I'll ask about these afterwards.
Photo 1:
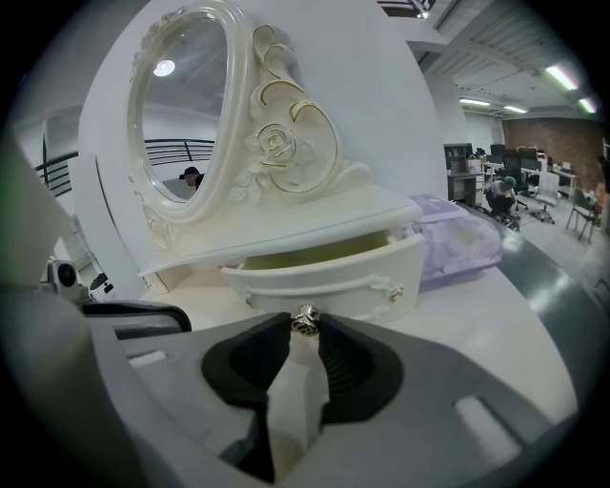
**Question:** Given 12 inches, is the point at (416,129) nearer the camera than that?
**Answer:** yep

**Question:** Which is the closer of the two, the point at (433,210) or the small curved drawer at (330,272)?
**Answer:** the small curved drawer at (330,272)

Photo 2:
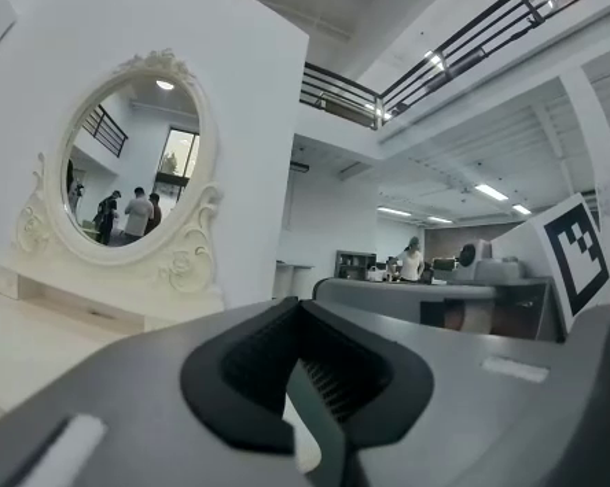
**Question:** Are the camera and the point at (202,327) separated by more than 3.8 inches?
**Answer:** nope

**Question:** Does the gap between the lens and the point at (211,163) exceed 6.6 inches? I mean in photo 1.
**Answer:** yep

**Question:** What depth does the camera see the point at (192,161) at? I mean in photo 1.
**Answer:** 139.7 inches

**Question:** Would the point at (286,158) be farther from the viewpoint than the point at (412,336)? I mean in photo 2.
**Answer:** yep

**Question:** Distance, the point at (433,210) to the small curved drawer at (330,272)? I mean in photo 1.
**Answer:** 5.4 inches

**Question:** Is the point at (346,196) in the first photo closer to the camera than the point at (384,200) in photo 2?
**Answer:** yep

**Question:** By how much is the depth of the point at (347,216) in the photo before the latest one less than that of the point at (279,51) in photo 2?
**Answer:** 21.1 inches

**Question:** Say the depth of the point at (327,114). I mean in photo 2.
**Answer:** 94.1 inches

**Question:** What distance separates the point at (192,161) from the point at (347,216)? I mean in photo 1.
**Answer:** 224.9 inches

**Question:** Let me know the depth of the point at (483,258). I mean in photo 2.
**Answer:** 4.9 inches

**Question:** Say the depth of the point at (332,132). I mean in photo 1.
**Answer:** 6.5 inches

